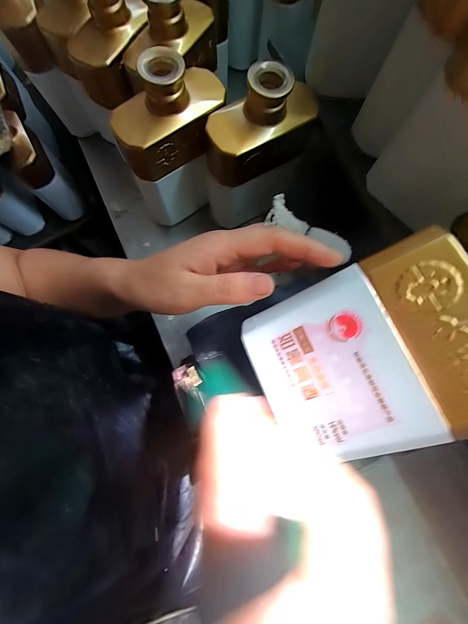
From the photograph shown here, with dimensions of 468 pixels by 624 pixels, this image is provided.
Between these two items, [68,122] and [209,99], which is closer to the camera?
[209,99]

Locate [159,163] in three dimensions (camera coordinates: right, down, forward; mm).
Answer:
(-74, -146, 248)

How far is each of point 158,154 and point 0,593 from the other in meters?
0.312

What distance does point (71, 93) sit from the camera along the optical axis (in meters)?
0.294

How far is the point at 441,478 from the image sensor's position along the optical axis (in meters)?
0.291

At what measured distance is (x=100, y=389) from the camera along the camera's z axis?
8.85 inches

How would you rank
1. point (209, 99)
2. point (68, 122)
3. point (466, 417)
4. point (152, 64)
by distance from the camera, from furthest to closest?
point (68, 122), point (209, 99), point (152, 64), point (466, 417)

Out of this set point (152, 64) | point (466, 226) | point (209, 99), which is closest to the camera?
point (466, 226)

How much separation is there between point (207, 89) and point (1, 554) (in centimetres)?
35.6

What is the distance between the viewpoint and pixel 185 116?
0.226 meters

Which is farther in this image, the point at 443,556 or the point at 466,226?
the point at 443,556

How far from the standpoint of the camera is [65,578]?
0.475 feet

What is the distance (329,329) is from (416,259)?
0.059m

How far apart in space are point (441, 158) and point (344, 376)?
0.615 feet

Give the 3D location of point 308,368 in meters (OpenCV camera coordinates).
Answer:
(0.048, 0.036, 0.163)

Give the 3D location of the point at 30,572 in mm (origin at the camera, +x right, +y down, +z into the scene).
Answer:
(-110, 141, 137)

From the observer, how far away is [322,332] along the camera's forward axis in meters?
0.158

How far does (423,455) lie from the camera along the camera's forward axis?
296 millimetres

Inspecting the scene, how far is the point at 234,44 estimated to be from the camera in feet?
1.148

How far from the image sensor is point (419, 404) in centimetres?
13.6

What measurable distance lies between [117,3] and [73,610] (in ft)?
1.401

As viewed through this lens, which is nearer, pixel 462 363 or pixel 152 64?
pixel 462 363

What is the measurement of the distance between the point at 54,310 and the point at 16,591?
16.2 cm
